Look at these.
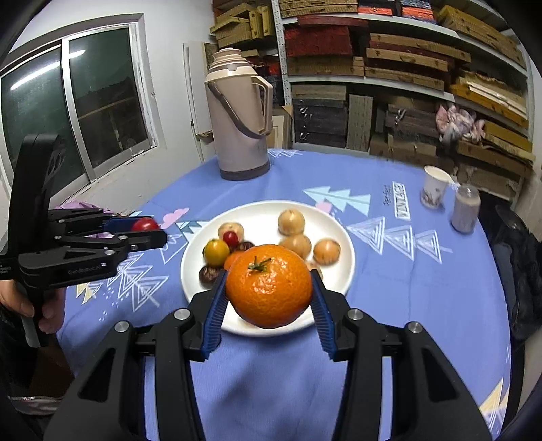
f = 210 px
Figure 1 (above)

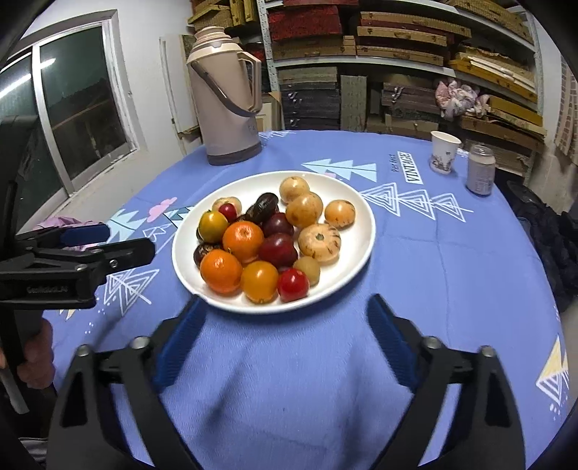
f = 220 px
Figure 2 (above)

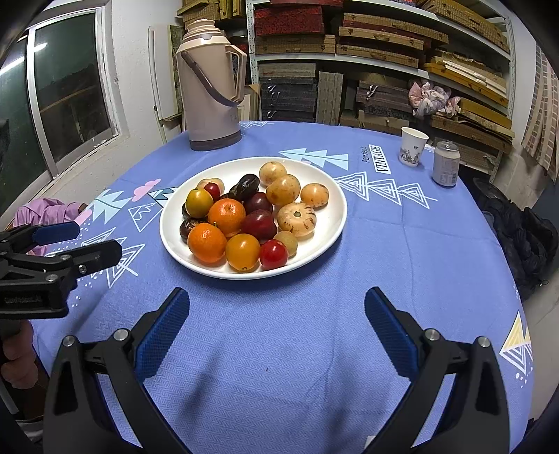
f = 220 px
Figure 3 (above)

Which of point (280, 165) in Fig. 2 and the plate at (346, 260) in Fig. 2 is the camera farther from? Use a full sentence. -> Given point (280, 165) in Fig. 2 and the plate at (346, 260) in Fig. 2, the farther one from the lens is point (280, 165) in Fig. 2.
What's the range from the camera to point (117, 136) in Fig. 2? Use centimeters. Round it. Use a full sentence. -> The z-distance from the camera to point (117, 136) in Fig. 2 is 104 cm.
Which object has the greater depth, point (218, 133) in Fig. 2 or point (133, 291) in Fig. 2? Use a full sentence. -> Of point (218, 133) in Fig. 2 and point (133, 291) in Fig. 2, the more distant from the viewpoint is point (218, 133) in Fig. 2.
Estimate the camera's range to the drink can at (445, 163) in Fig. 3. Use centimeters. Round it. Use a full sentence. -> In camera coordinates, the drink can at (445, 163) in Fig. 3 has a depth of 33 cm.
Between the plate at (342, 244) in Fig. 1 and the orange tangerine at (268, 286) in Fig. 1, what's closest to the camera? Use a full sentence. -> Out of the plate at (342, 244) in Fig. 1 and the orange tangerine at (268, 286) in Fig. 1, closest to the camera is the orange tangerine.
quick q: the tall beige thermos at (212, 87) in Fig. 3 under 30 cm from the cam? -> no
